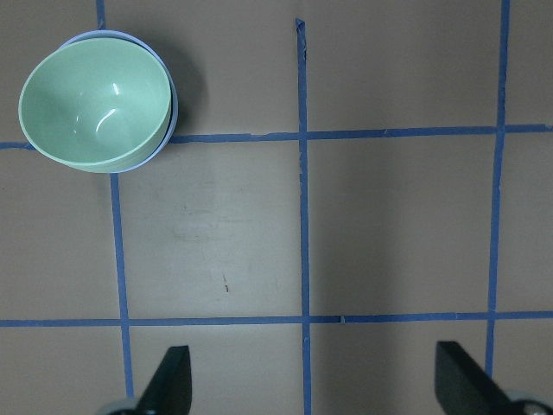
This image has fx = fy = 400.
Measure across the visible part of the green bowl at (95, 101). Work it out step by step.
True size: about 14.2 cm
Edge pixels: (95, 39), (95, 171)
Size in the image = 171 - 39 = 132 px
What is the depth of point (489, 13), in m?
0.471
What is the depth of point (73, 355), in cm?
54.2
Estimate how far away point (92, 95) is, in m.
0.473
